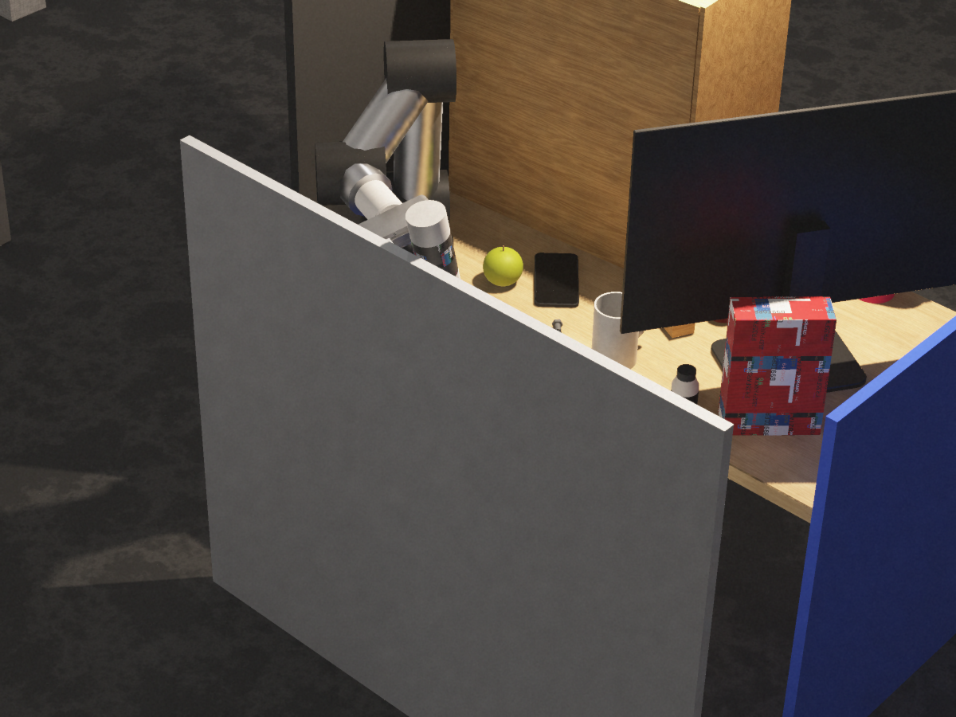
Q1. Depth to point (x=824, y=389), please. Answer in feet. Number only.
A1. 10.8

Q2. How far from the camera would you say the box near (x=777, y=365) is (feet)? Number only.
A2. 10.7

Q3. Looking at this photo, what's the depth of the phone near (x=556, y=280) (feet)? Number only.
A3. 12.0

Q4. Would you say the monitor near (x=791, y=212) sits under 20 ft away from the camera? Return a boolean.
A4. true

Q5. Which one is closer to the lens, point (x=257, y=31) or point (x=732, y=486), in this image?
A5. point (x=732, y=486)

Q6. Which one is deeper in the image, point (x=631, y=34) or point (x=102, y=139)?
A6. point (x=102, y=139)

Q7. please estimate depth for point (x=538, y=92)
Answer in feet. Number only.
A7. 11.9

